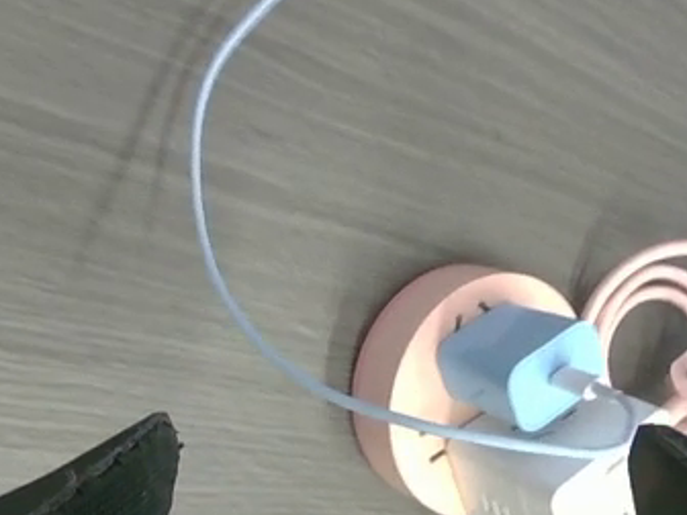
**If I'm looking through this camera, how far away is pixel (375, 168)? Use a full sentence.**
Pixel (375, 168) lies at roughly 0.308 metres from the camera.

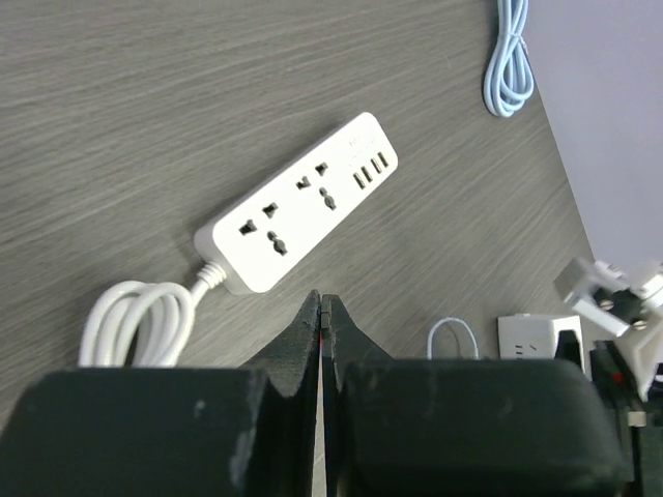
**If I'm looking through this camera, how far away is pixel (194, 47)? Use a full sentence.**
Pixel (194, 47) lies at roughly 0.255 metres from the camera.

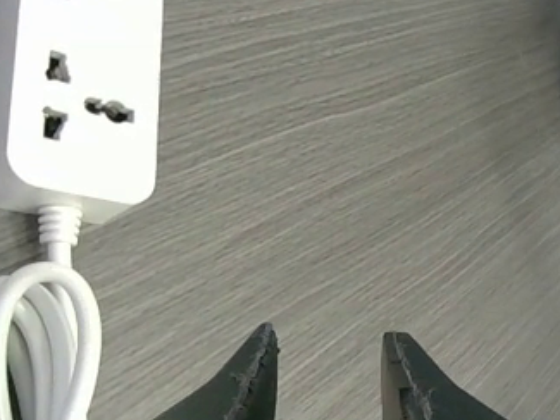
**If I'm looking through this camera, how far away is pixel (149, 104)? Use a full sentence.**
Pixel (149, 104) lies at roughly 0.246 metres from the camera.

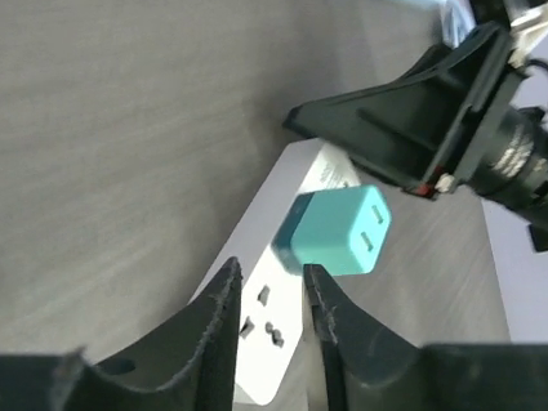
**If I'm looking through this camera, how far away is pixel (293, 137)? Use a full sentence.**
Pixel (293, 137) lies at roughly 0.326 metres from the camera.

